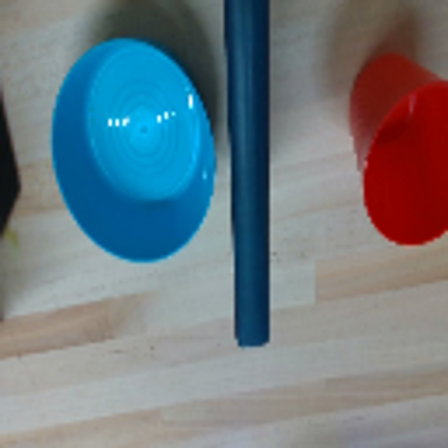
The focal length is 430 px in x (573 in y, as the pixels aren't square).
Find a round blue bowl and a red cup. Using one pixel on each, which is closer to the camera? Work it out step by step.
Round blue bowl: at (134, 155), depth ≈ 34.4 cm
Red cup: at (404, 190), depth ≈ 30.4 cm
Depths: 30.4 < 34.4
Closer to the camera: red cup
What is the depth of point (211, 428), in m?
0.456
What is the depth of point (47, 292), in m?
0.397
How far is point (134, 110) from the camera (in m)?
0.332
